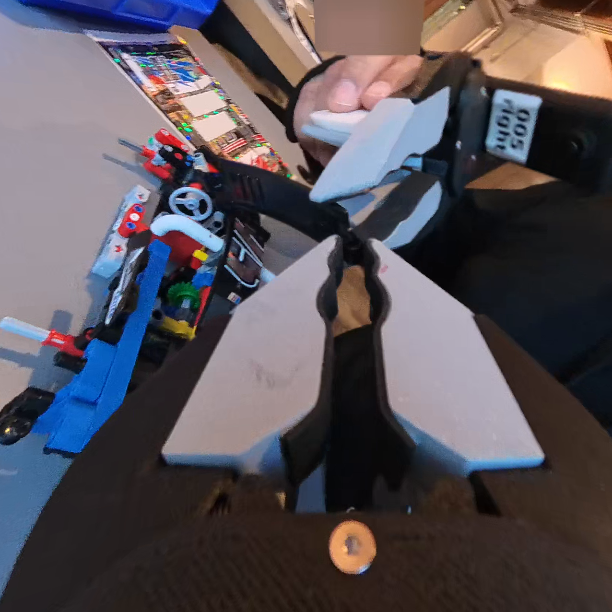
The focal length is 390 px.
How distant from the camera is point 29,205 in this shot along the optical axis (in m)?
0.218

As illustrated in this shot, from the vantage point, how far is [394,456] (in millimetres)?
77

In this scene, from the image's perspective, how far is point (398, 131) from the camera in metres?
0.151

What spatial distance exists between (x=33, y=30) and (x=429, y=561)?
0.378m

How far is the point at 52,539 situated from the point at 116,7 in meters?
0.385

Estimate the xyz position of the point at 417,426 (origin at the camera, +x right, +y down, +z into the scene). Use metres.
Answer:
(0.021, 0.021, 0.069)

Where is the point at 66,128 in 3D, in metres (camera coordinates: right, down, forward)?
(-0.147, -0.115, 0.260)

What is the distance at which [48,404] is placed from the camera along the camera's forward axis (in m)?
0.154

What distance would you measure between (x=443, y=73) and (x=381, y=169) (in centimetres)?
6.7

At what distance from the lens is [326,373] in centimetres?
8.1

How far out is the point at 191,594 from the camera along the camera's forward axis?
0.051m

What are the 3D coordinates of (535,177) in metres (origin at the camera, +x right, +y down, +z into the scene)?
(0.867, -0.482, 1.299)

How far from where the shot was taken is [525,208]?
35.4 centimetres

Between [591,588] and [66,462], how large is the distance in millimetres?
187

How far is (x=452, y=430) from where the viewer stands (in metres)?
0.067

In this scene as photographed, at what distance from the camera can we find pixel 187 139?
0.359 metres

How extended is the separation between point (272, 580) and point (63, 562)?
1.16 inches
